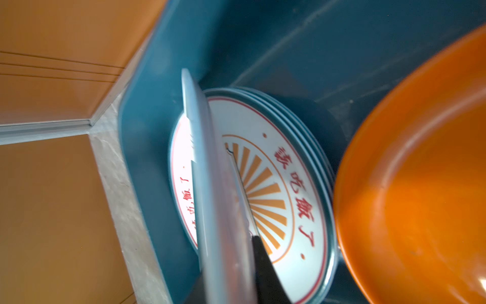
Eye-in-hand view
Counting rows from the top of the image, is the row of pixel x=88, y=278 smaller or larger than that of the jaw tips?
The row number is larger for pixel x=88, y=278.

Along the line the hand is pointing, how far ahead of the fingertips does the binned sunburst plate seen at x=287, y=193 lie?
Roughly 0.030 m ahead of the tips.

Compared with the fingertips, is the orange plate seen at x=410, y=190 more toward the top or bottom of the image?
The orange plate seen at x=410, y=190 is nearer the top of the image than the fingertips.

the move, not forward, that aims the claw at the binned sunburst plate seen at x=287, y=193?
0.036 m right and 0.007 m up to line up with the binned sunburst plate seen at x=287, y=193.

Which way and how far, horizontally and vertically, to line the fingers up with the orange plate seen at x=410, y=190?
0.087 m right and 0.031 m up should do it.

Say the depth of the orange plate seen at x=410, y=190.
It's about 0.084 m away.

